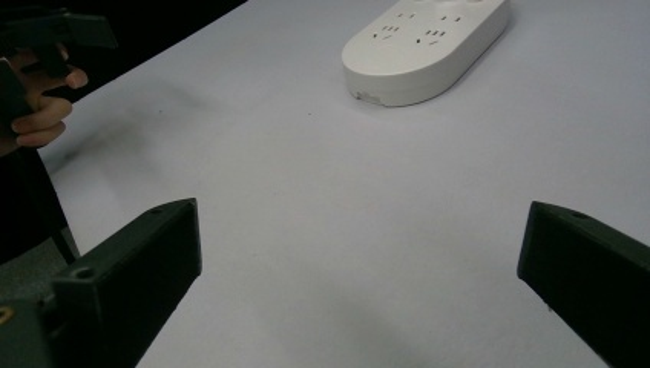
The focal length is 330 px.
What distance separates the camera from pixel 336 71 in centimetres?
32.9

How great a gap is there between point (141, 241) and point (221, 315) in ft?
0.460

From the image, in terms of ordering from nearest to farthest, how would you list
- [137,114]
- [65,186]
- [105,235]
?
[105,235] → [65,186] → [137,114]

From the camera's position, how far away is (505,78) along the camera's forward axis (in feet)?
0.811

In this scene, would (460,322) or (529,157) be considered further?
(529,157)

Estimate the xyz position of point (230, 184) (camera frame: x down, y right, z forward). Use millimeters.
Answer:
(0, -73, 260)

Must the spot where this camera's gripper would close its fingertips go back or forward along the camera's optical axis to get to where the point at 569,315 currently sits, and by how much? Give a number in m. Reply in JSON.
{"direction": "back", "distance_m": 0.038}

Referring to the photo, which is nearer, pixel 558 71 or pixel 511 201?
pixel 511 201

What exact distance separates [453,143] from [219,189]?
17.4 centimetres

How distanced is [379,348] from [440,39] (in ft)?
0.730

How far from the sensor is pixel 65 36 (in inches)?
11.14

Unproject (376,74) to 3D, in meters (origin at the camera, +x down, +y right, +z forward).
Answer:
(-0.082, 0.039, 0.246)

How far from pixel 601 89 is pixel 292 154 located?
21.3 cm

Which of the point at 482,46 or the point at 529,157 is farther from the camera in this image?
the point at 482,46

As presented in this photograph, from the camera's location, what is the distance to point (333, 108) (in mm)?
287

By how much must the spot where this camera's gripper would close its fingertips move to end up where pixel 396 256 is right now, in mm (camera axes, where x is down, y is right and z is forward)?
(30, 30, 66)

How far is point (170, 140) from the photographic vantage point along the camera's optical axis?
1.097ft

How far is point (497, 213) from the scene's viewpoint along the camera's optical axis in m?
0.177

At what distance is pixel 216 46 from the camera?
18.69 inches

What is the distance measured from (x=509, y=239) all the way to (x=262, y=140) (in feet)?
0.657

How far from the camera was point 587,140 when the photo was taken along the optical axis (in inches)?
7.51

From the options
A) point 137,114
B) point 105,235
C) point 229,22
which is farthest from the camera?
point 229,22

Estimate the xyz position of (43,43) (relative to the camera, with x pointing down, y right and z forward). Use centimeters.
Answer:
(-11.8, -23.4, 27.6)

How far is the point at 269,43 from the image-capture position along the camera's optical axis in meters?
0.427

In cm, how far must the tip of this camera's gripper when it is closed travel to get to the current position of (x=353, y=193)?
10.5

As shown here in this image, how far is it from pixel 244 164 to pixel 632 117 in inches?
10.14

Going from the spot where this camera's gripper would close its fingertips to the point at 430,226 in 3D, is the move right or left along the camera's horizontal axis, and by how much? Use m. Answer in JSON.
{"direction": "right", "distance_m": 0.050}
